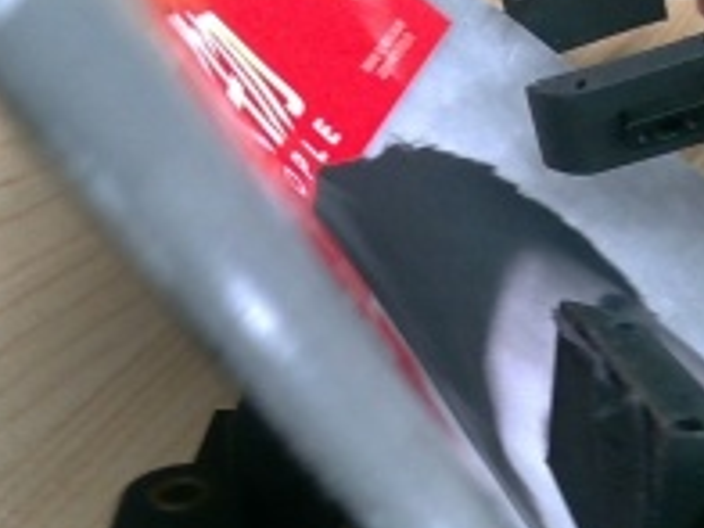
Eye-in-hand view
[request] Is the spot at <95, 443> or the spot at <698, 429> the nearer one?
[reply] The closer one is the spot at <698, 429>.
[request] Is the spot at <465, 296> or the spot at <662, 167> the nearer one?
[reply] The closer one is the spot at <465, 296>.
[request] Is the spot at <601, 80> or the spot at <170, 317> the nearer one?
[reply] The closer one is the spot at <170, 317>.
